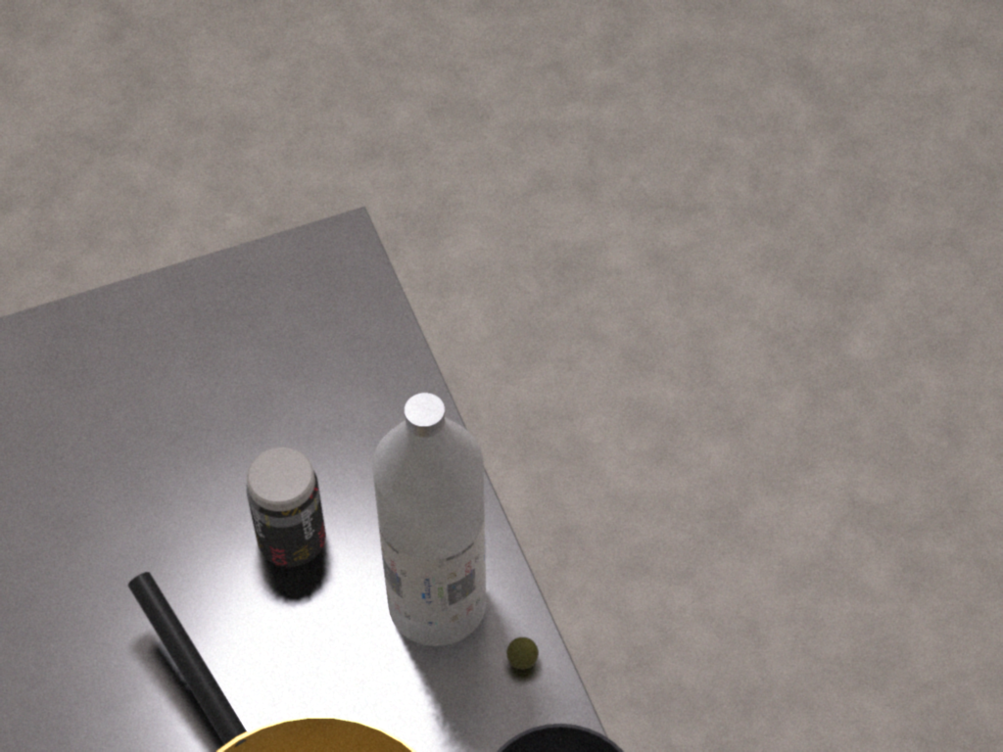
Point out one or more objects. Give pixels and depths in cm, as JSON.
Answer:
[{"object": "jar", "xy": [285, 506], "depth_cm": 168.5}]

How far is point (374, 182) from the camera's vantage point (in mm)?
2908

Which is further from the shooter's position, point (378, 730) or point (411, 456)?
point (378, 730)

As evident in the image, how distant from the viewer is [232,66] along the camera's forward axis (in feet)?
9.97

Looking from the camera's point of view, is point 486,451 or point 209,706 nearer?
point 209,706

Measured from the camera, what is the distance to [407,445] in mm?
1514

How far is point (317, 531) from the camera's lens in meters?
1.75

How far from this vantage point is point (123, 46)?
10.049ft

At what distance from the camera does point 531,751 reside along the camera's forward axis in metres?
1.64

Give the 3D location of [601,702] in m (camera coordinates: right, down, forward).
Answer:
(0.124, 0.404, 2.438)

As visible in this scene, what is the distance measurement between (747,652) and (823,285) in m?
0.59

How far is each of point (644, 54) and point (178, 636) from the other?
5.373ft

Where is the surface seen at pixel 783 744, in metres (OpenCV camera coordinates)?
(0.343, 0.450, 2.406)

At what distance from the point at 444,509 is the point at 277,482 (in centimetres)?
21.3

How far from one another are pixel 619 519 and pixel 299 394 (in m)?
0.81

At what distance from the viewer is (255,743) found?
163.9 centimetres

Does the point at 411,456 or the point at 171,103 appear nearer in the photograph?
the point at 411,456

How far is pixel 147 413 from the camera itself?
6.123ft
